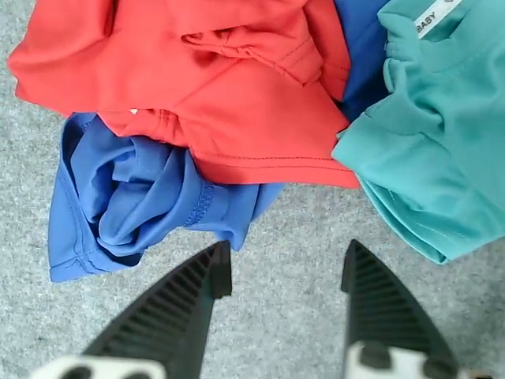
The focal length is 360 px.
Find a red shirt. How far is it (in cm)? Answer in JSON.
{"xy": [232, 80], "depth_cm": 18.3}
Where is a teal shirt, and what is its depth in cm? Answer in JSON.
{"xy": [424, 150], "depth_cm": 18.4}
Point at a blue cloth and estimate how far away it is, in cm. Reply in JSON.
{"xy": [127, 189], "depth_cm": 18.3}
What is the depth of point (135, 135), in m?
0.19
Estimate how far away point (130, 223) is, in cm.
17.1
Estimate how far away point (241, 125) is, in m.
0.19
